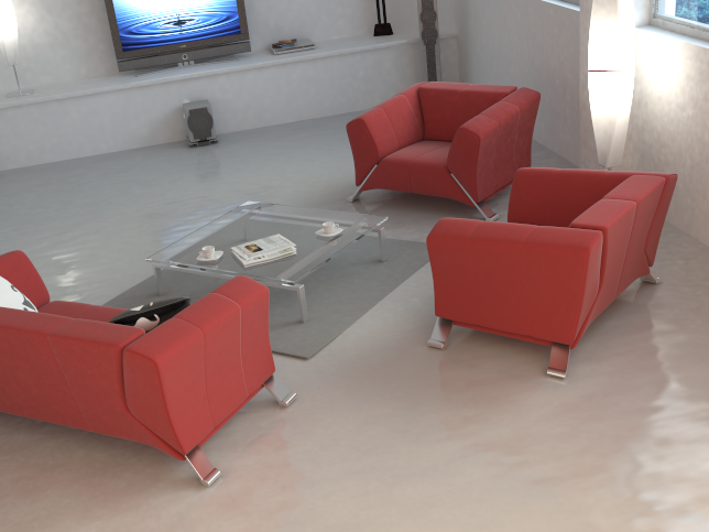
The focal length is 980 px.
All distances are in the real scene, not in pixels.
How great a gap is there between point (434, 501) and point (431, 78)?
658cm

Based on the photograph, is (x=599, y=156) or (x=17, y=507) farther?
(x=599, y=156)

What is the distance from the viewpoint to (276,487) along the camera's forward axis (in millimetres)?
4273

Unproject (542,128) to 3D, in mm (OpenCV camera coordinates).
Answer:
(1596, -1166, 8452)

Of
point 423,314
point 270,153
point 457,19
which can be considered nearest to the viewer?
point 423,314

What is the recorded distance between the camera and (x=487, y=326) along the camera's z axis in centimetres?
518

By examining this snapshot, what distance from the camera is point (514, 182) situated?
19.1ft

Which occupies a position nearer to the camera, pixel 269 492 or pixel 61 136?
pixel 269 492

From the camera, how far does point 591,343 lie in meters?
5.20

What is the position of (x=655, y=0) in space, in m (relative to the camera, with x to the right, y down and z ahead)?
(1.96, -1.73, 6.55)

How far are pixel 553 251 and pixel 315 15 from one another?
20.9ft

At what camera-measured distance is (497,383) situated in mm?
4912

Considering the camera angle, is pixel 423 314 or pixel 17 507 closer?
pixel 17 507

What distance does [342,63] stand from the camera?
10.0 metres

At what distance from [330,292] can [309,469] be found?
1.90 m

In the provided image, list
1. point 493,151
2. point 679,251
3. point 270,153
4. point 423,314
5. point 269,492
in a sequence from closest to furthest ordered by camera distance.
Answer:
point 269,492
point 423,314
point 679,251
point 493,151
point 270,153

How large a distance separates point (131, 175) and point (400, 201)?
110 inches

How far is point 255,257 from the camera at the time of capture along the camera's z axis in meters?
5.94

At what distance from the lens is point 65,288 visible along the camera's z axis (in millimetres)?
6653

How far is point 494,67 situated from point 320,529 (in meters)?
6.25

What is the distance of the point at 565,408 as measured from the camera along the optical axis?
4642 millimetres

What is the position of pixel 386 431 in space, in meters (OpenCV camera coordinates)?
(0.15, 0.78, 4.61)

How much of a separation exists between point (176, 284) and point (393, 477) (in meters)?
2.72
